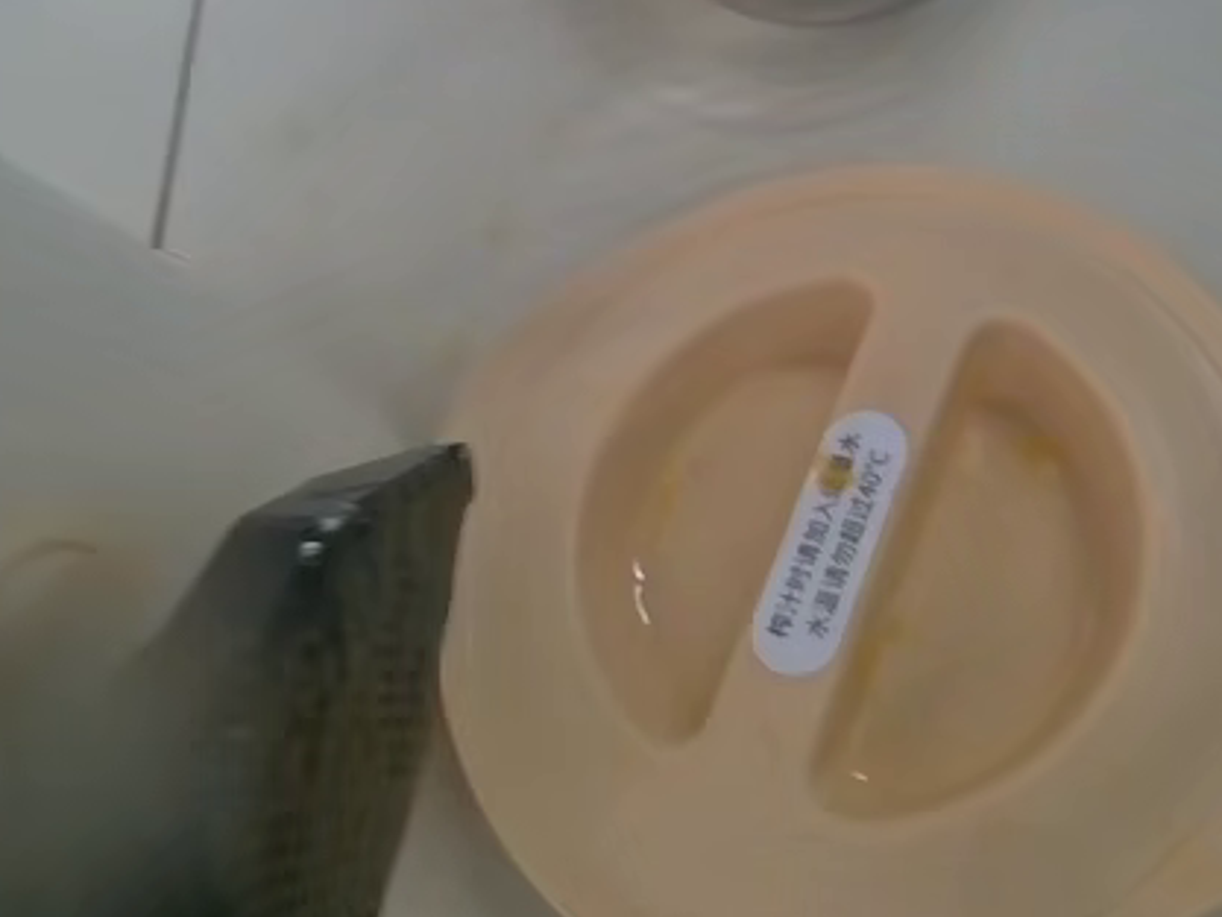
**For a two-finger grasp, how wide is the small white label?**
12 millimeters.

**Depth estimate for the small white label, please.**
154 millimeters.

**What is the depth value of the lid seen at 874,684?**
158 millimeters.

